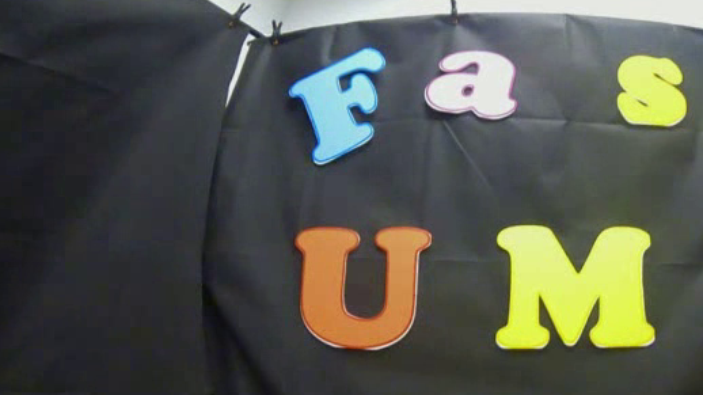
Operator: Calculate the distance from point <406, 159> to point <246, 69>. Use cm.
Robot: Approximately 57.7 centimeters.
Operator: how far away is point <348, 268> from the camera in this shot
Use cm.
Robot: Approximately 95.2 centimeters.
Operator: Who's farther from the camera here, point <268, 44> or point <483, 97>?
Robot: Point <268, 44>.
